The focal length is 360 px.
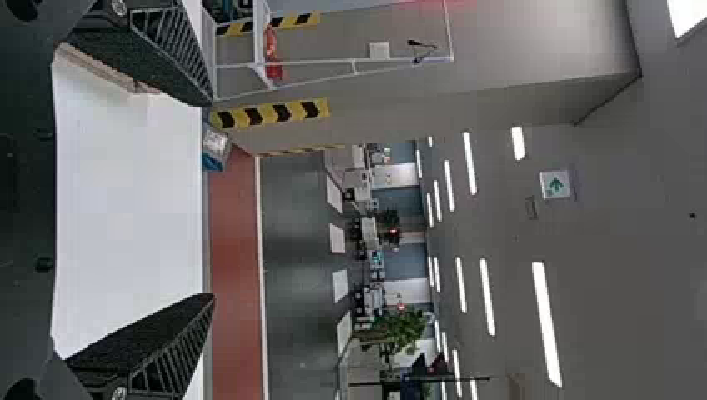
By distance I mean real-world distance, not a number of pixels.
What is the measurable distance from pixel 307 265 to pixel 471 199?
3.400 metres

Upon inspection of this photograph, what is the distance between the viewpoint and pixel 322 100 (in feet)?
7.585

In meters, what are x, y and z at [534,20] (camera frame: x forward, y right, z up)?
(2.244, 1.097, 1.112)

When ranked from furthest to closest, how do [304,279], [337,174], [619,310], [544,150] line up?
[337,174] > [304,279] > [544,150] > [619,310]

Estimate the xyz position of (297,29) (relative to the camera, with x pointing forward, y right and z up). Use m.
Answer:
(2.407, -0.409, 1.132)

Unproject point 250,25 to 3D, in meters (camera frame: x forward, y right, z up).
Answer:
(2.430, -0.729, 1.167)

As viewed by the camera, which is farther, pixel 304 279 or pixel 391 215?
pixel 391 215

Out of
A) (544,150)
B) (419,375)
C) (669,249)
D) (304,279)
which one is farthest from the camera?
(419,375)

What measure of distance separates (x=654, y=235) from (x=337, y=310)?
17.900 ft

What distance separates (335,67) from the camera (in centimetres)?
233.6

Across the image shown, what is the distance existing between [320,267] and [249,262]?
9.015ft

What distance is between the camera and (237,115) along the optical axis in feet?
7.779

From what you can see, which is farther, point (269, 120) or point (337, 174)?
point (337, 174)

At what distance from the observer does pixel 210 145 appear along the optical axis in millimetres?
2177

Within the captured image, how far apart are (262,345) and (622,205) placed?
9.817ft

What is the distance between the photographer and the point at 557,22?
2.228 meters

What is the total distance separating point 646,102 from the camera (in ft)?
6.981

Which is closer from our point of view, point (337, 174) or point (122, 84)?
point (122, 84)

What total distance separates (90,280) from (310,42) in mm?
2290

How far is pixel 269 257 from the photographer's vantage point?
3513 millimetres

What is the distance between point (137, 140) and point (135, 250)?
0.474 ft

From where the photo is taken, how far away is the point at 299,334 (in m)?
4.220

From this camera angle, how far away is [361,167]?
8.727m
